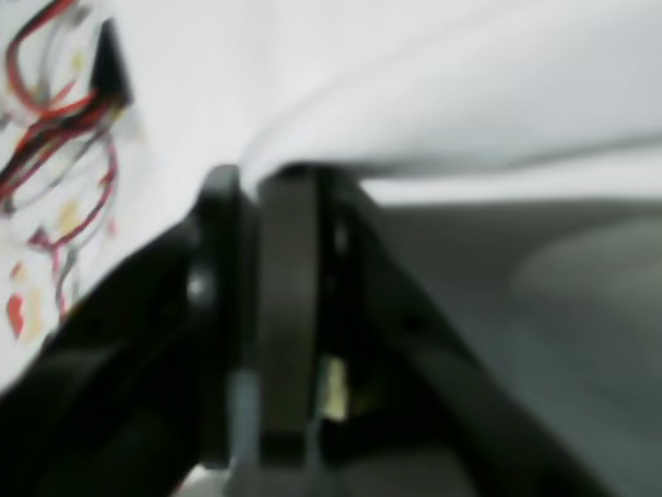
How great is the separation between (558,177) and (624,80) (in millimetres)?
20

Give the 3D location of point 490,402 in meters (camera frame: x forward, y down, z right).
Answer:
(0.076, 0.016, 0.017)

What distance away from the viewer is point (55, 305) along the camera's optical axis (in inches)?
8.23

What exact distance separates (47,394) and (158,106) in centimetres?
14.2

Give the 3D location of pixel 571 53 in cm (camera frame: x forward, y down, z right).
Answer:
(13.3, -3.5, 4.3)

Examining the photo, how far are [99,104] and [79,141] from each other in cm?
1.3

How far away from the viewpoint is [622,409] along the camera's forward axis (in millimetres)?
119

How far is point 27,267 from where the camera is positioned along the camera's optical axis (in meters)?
0.222

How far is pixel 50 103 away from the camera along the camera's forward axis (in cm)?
23.6

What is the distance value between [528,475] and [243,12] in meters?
0.154

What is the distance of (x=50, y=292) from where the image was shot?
0.695ft

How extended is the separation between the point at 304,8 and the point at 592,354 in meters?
0.108

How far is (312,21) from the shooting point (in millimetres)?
175

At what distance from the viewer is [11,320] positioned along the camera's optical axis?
0.219m

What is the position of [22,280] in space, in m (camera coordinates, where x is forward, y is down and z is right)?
(0.221, 0.010, -0.100)

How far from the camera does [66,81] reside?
235mm

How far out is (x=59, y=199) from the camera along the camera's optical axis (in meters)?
0.221
